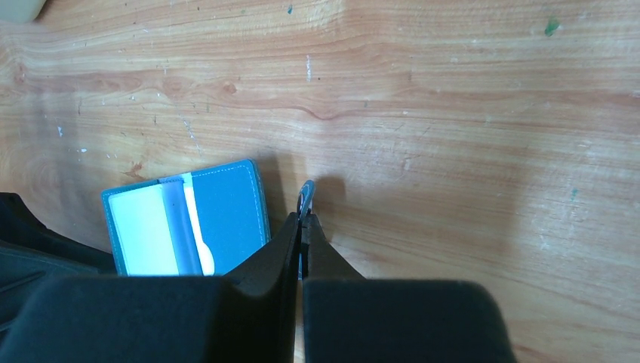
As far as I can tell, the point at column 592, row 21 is 3.9 in from the camera.
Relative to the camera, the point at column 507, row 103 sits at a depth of 4.4 in.
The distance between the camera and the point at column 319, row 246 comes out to 4.0 in.
